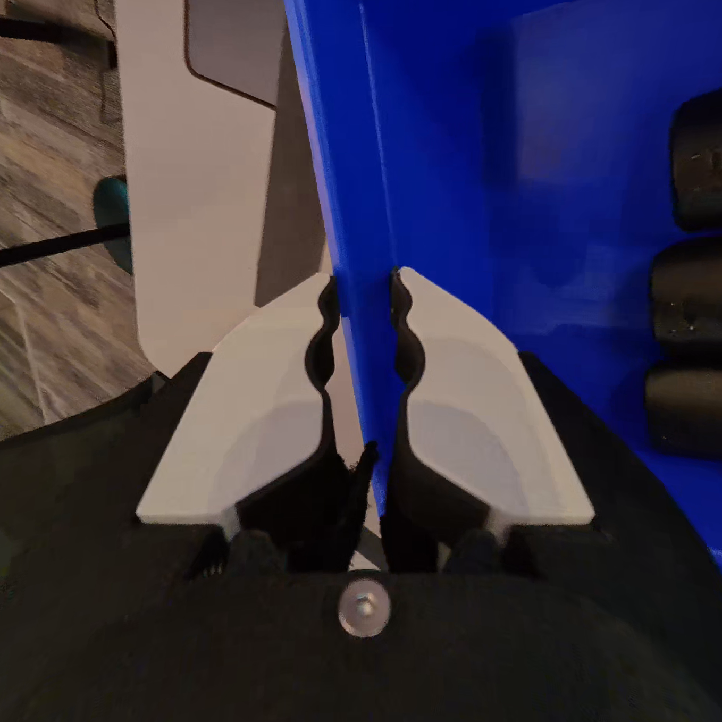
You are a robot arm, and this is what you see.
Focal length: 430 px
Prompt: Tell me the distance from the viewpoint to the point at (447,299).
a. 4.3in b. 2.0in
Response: a

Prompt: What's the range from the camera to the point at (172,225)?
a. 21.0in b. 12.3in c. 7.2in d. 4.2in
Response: b

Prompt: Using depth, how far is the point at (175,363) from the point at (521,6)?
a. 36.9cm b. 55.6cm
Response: a

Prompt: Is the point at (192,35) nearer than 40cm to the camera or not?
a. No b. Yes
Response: b

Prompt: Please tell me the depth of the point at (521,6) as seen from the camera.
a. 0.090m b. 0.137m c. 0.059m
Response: b

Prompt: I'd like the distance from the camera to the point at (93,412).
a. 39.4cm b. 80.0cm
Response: b

